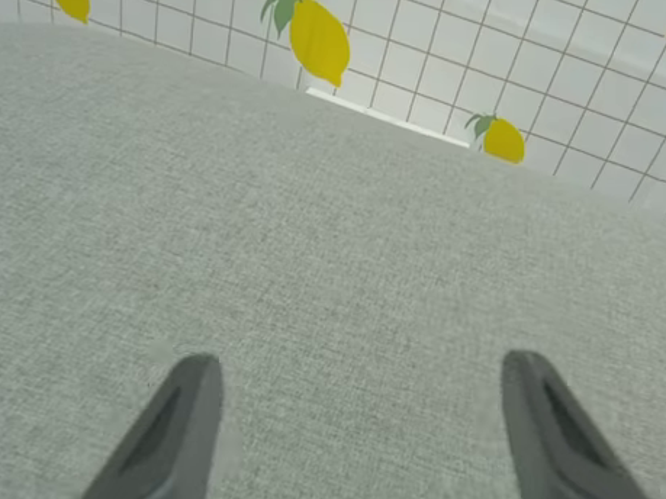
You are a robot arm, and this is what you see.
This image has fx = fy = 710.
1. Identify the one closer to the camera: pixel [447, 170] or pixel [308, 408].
Pixel [308, 408]
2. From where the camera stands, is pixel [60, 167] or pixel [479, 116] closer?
Pixel [60, 167]
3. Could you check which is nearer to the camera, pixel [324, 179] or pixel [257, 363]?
Pixel [257, 363]
